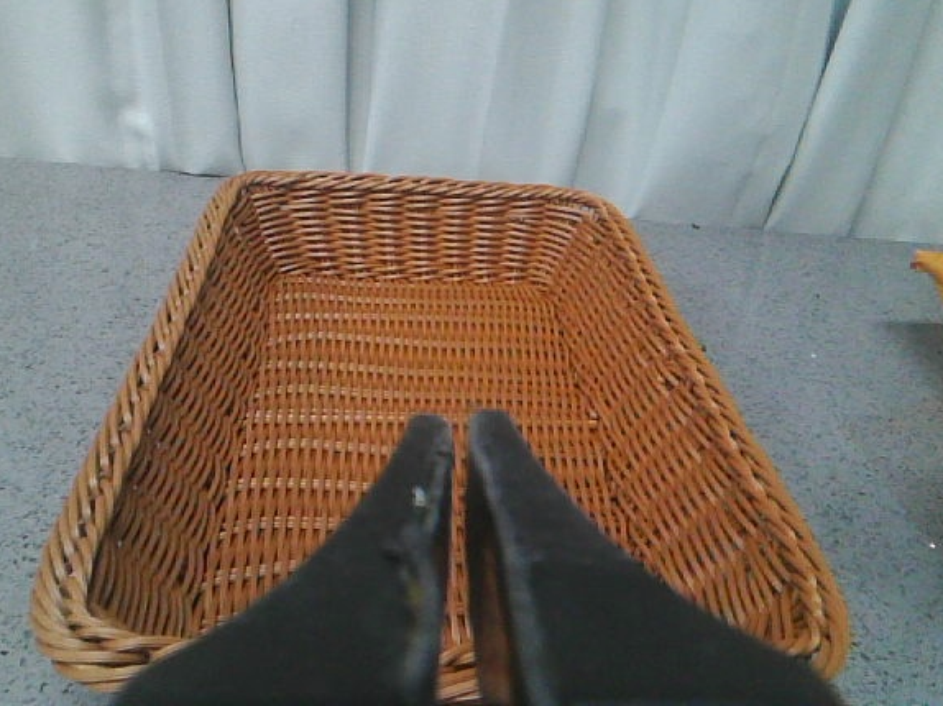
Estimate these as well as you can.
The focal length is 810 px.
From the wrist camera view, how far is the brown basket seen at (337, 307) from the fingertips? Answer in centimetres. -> From the fingertips, the distance to the brown basket comes to 36 cm.
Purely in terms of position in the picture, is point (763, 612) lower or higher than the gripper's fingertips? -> Point (763, 612) is lower in the picture.
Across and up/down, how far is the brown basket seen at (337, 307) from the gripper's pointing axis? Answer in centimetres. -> Aligning the claw with the brown basket seen at (337, 307) in the end effector's frame takes 6 cm left and 11 cm down.
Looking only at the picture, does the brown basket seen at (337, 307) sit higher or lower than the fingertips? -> The brown basket seen at (337, 307) is higher in the picture.
